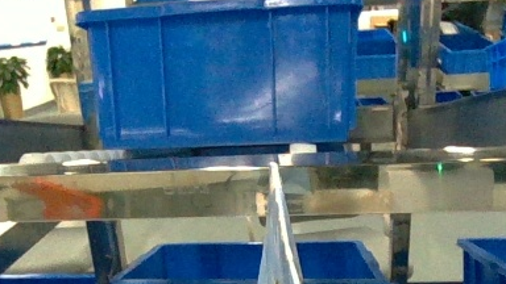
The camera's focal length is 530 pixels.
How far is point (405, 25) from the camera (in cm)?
97.7
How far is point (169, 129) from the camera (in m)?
0.669
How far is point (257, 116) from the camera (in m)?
0.653
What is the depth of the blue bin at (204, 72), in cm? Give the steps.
Real size ≈ 32.2 cm
Opposite edges: (95, 77), (354, 67)
Size in pixels = √((354 - 95)² + (77 - 67)²) = 259 px
Depth = focal length · real size / size in pixels = 530 · 32.2 / 259 = 65.9 cm
